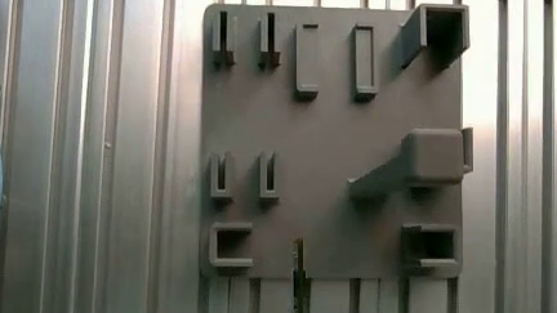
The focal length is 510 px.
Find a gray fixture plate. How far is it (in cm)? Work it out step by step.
Pixel: (332, 137)
Edges: (331, 9), (331, 277)
Size in the image = 277 − 9 = 268 px
True size ≈ 21.4 cm
Distance = focal length × true size / size in the image = 510 × 21.4 / 268 = 40.7 cm
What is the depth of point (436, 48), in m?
0.412
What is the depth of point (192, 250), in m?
0.397
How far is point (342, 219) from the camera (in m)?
0.401
